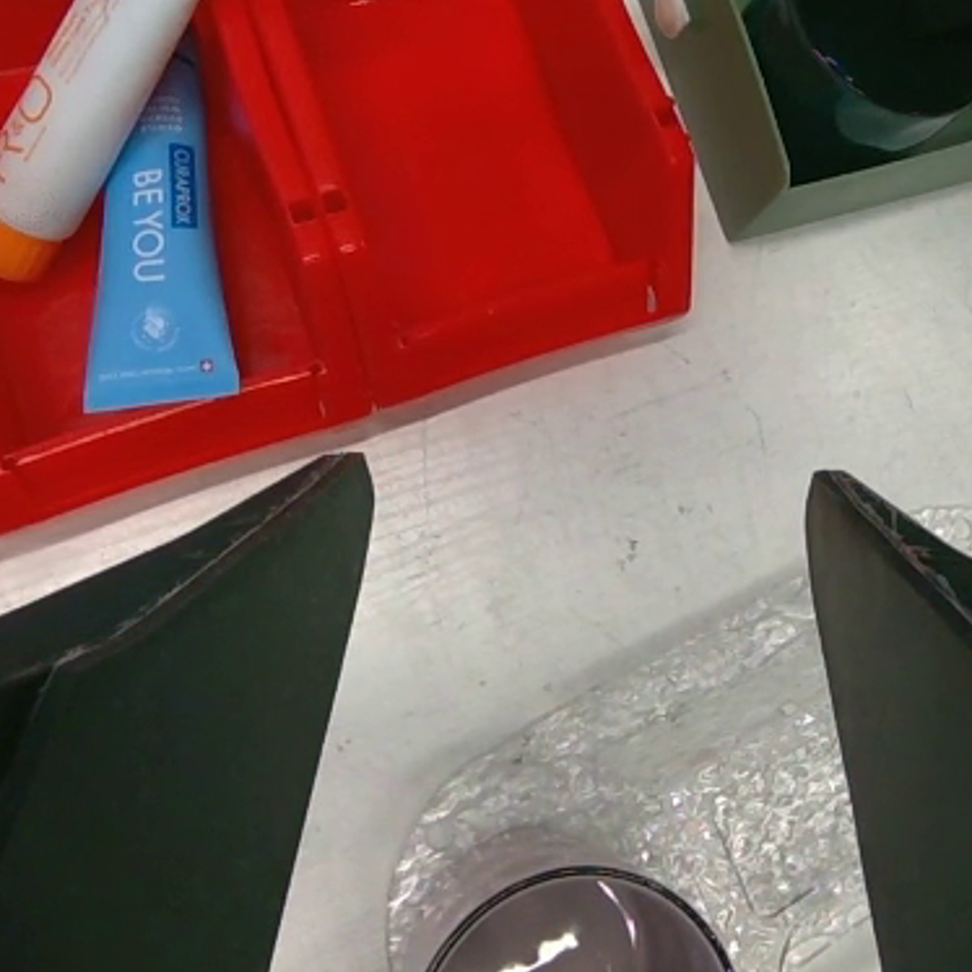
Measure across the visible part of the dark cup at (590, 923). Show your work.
Actual size ≈ 6.6 cm
Edge pixels: (458, 923), (708, 923)
Apparent size = 708 − 458 = 250 px
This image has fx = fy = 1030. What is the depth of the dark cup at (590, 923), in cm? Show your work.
Depth = focal length × actual size ÷ apparent size = 1030 × 6.6 ÷ 250 = 27.2 cm
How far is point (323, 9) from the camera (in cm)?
39.8
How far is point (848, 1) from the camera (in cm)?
40.0
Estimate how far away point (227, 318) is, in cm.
35.8
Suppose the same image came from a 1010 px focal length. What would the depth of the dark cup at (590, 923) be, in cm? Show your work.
Depth = focal length × actual size ÷ apparent size = 1010 × 6.6 ÷ 250 = 26.7 cm
